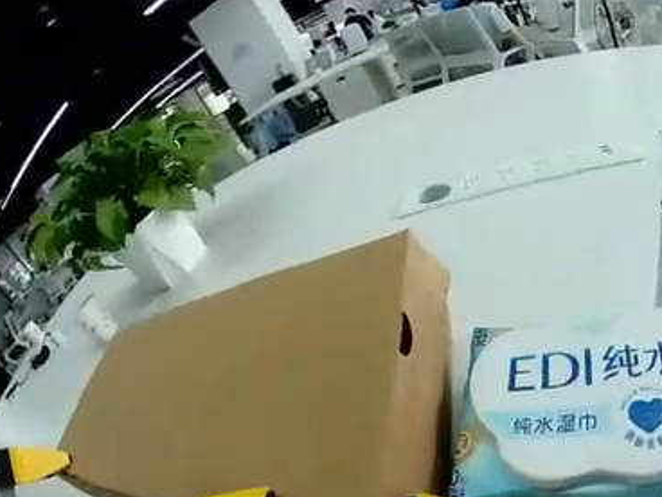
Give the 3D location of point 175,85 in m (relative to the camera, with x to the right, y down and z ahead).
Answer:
(-2.485, -2.745, 5.441)

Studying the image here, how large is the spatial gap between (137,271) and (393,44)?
2.659 meters

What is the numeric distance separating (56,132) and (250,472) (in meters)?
6.318

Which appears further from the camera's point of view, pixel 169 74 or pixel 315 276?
pixel 169 74

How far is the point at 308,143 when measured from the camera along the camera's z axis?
38.38 inches

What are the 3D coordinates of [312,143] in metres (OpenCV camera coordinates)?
(-0.049, -0.273, 0.957)

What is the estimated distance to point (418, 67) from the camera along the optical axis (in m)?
2.561

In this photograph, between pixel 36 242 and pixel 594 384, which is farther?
pixel 36 242

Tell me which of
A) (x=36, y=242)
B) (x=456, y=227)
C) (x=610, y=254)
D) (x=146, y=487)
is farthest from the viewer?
(x=36, y=242)

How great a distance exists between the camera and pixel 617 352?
0.112 m

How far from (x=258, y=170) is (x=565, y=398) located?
98.2 cm

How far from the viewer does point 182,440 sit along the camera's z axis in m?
0.146

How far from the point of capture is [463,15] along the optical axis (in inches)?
70.29

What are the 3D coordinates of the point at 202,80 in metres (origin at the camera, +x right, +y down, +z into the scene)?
(-2.036, -2.787, 5.483)

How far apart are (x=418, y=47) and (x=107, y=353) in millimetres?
2726

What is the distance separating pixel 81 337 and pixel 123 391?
0.713 metres

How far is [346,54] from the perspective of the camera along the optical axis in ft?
14.195

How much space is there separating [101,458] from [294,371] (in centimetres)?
14.1

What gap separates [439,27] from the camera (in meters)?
2.010

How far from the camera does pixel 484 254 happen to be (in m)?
0.298

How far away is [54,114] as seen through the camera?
4.090m

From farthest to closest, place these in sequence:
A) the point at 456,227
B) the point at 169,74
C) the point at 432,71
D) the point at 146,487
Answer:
the point at 169,74, the point at 432,71, the point at 456,227, the point at 146,487

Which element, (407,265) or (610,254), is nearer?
(407,265)
